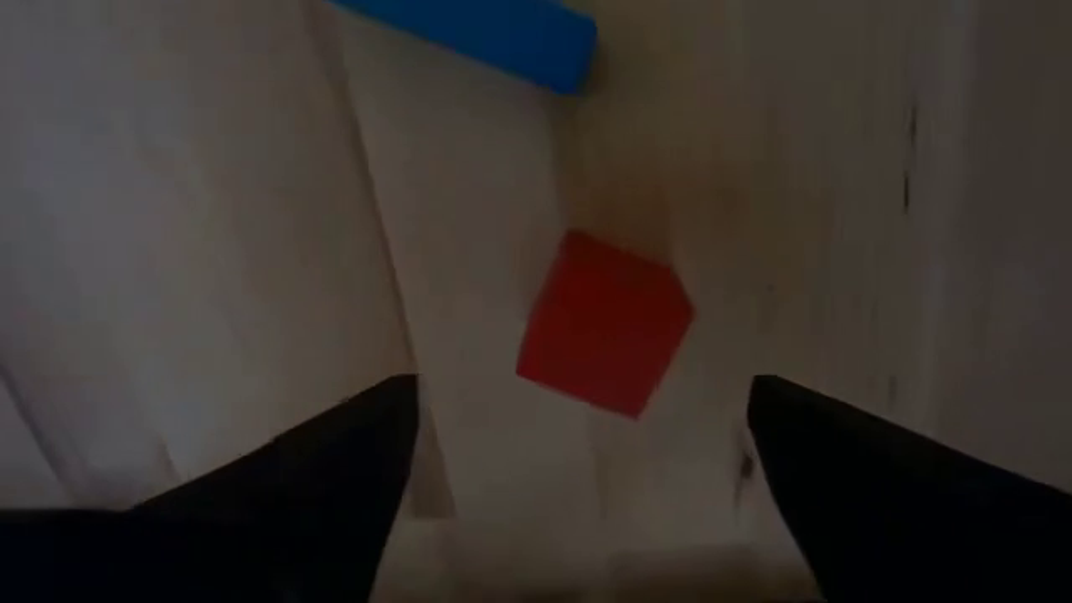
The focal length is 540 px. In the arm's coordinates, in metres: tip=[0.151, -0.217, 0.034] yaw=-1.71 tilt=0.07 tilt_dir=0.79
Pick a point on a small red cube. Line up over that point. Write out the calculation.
Small red cube: at (603, 322)
Where the gripper would land: (588, 375)
Error right in the image ≈ 0.003 m
Error up in the image ≈ 0.013 m
Image right, in the arm's axes = (cos(yaw), sin(yaw)) = (cos(-1.71), sin(-1.71)) = (-0.139, -0.990)
Image up, in the arm's axes = (-sin(yaw), cos(yaw)) = (0.990, -0.139)
Move = error right · image right + error up · image up = 0.003 · (-0.139, -0.990) + 0.013 · (0.990, -0.139) = (0.012, -0.005) m
New position = tip + move = (0.151, -0.217) + (0.012, -0.005) = (0.163, -0.222) m
Distance to move = √(0.012² + (-0.005)²) = 0.013 m
Lined up before the move (within 0.02 m)? 0.013 < 0.02, so yes
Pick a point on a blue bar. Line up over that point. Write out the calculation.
Blue bar: at (486, 36)
Where the gripper would land: (588, 375)
Error right in the image ≈ -0.021 m
Error up in the image ≈ 0.069 m
Image right, in the arm's axes = (cos(yaw), sin(yaw)) = (cos(-1.71), sin(-1.71)) = (-0.139, -0.990)
Image up, in the arm's axes = (-sin(yaw), cos(yaw)) = (0.990, -0.139)
Move = error right · image right + error up · image up = -0.021 · (-0.139, -0.990) + 0.069 · (0.990, -0.139) = (0.071, 0.011) m
New position = tip + move = (0.151, -0.217) + (0.071, 0.011) = (0.222, -0.206) m
Distance to move = √(0.071² + 0.011²) = 0.072 m
Lined up before the move (within 0.02 m)? 0.072 ≥ 0.02, so no
